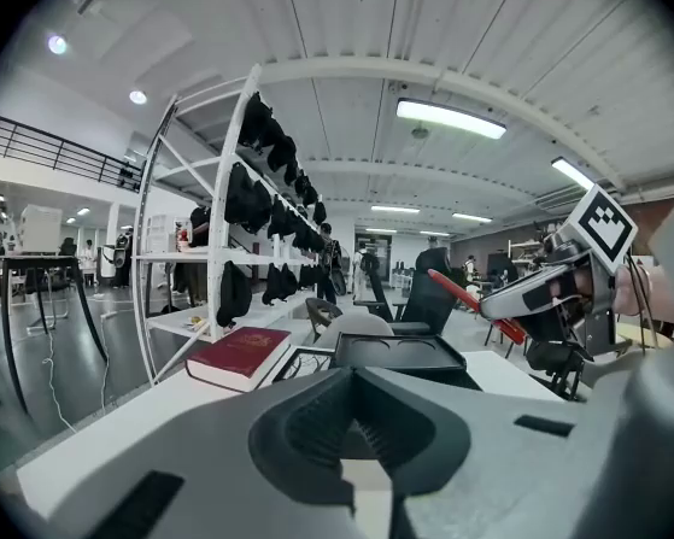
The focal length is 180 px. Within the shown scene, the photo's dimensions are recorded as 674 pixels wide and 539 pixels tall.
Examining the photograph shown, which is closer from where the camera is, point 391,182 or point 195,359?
point 195,359

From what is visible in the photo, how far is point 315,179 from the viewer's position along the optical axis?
12.015 ft

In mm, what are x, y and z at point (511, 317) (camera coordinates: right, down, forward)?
(181, 48, 137)

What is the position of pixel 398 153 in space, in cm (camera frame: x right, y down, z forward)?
(97.7, -191.4, 262.0)

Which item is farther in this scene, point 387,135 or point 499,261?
point 499,261

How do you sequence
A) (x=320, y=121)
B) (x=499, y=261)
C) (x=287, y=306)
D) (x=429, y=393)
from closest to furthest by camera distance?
(x=429, y=393) < (x=287, y=306) < (x=320, y=121) < (x=499, y=261)

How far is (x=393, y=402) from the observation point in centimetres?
6.6

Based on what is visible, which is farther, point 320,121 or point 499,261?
point 499,261

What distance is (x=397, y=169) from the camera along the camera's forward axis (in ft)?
9.71

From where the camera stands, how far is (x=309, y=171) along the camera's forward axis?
3.21 metres

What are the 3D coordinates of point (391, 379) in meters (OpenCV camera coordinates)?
(0.028, 0.058, 0.084)

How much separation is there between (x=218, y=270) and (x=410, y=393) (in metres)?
0.76

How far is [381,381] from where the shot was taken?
0.08 meters

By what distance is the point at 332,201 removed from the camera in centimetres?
478.1

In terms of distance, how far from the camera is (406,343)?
37.2cm

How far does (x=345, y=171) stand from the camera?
3.13 meters

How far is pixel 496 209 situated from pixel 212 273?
576.8 cm

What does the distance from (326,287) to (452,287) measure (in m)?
2.62

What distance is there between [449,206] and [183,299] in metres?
5.96

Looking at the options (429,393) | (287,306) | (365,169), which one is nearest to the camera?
(429,393)

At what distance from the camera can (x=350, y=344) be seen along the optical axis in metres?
0.36

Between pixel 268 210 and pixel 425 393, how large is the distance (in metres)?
0.94

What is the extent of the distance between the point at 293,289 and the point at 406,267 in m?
3.91
